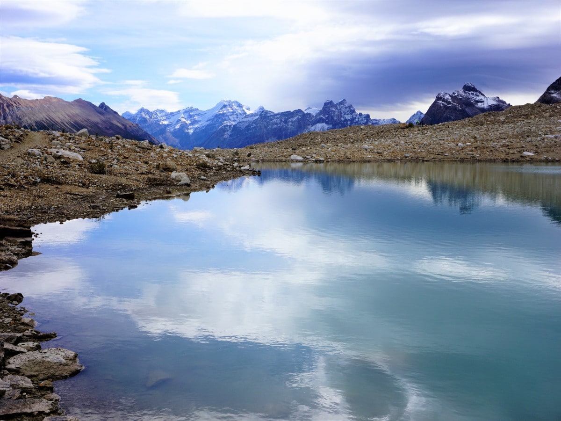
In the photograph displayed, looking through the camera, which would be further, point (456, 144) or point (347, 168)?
point (456, 144)

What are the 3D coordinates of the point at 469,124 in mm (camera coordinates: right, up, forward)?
(31594, 14333, 77750)

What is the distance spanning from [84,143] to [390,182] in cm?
2502

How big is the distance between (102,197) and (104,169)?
5.62 m

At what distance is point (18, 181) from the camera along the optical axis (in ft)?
74.3

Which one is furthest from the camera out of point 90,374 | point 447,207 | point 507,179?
point 507,179

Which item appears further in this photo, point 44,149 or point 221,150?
point 221,150

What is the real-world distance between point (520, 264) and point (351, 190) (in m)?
19.8

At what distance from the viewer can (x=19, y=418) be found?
6238mm

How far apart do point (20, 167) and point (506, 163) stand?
49.4m

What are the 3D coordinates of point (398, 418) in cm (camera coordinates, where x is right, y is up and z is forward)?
(170, -302, 674)

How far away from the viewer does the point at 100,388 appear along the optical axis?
24.3 feet

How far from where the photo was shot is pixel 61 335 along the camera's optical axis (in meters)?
9.23

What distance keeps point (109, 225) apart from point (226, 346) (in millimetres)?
12508

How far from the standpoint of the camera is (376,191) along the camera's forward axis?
3288cm

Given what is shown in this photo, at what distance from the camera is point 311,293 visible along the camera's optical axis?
38.9 ft

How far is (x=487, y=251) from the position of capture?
15.9 m

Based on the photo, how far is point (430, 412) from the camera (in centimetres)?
693

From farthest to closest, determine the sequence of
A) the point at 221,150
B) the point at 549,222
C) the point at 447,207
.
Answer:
the point at 221,150 > the point at 447,207 > the point at 549,222

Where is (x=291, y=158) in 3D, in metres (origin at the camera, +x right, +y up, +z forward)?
(1.69, 7.62, 68.62)

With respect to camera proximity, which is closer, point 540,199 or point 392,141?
point 540,199

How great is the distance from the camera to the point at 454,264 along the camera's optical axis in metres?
14.3

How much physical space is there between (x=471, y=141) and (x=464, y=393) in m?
64.8
